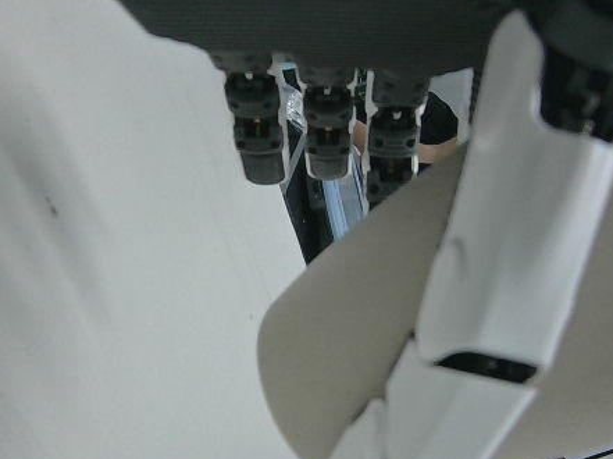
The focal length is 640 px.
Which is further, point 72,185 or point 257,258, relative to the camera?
point 257,258

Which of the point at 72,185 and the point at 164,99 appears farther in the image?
the point at 164,99

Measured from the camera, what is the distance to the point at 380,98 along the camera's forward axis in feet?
0.65

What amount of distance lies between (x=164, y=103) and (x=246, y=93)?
0.23 meters

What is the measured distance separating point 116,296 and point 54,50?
12.2 centimetres

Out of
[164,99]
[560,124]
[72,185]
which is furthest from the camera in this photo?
[164,99]

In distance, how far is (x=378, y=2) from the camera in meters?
0.08

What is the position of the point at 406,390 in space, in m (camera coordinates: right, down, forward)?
(0.014, 0.023, 0.090)

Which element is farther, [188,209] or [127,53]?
[188,209]

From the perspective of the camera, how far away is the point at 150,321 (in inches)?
13.82

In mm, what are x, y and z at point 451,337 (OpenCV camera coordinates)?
(18, 14, 82)

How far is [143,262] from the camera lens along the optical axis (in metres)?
0.35

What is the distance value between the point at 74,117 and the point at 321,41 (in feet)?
0.83

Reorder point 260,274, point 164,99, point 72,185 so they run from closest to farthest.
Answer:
point 72,185 → point 164,99 → point 260,274

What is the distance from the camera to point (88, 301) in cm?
30.2

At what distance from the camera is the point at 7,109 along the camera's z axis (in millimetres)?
271

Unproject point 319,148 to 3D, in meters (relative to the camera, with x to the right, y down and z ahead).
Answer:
(0.004, -0.028, 0.219)

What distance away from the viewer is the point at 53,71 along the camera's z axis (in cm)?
30.4

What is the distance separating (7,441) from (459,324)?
21.8 cm

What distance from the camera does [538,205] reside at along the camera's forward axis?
73mm

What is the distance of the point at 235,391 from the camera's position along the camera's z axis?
0.44m

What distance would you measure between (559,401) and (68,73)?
0.937ft
